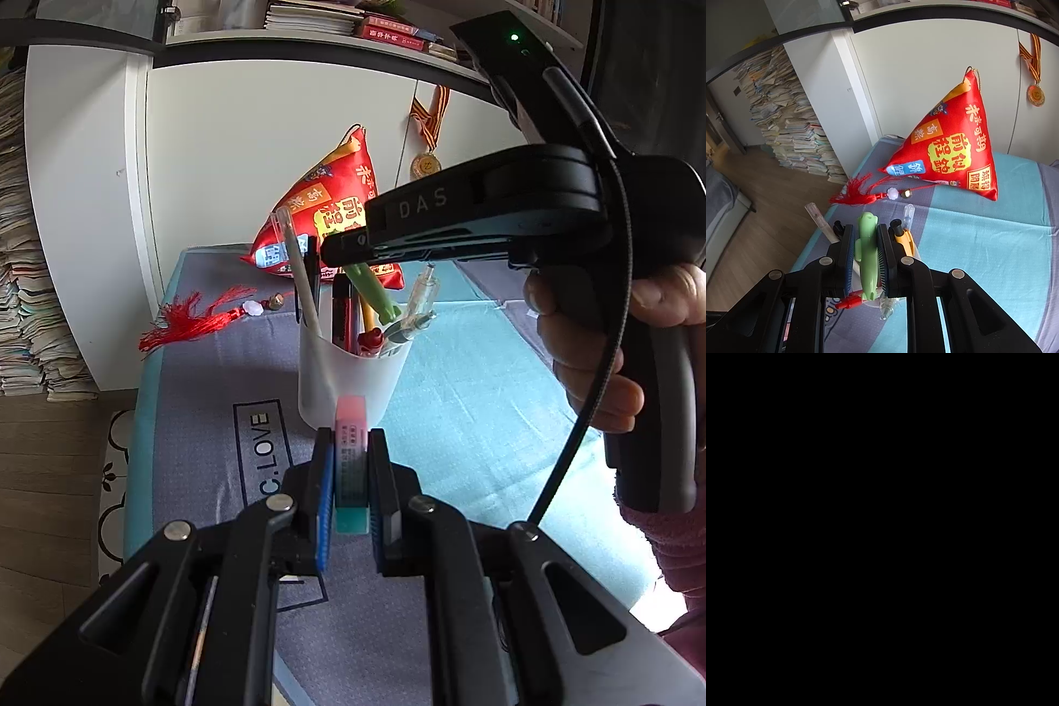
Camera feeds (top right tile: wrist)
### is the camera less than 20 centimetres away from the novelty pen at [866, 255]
Yes.

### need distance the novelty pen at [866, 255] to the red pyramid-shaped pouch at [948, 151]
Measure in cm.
Roughly 17.6 centimetres.

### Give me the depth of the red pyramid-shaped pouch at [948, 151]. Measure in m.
Estimated at 0.220 metres.

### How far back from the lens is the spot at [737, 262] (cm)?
I'd say 77.0 centimetres.

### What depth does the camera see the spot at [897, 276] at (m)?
Looks like 0.071 metres.

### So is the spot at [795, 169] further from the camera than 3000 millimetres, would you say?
No.

